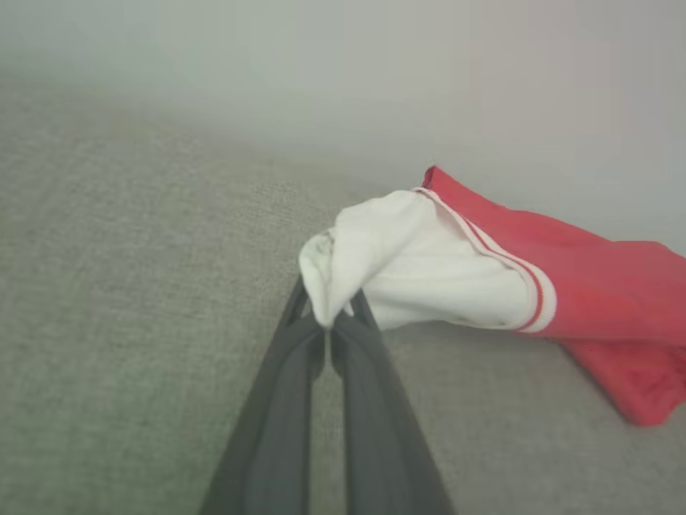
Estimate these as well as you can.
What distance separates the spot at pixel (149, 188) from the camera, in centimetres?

17.4

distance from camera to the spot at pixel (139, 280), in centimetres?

14.0

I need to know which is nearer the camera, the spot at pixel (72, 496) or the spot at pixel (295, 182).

spot at pixel (72, 496)

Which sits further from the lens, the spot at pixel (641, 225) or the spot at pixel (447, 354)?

spot at pixel (641, 225)

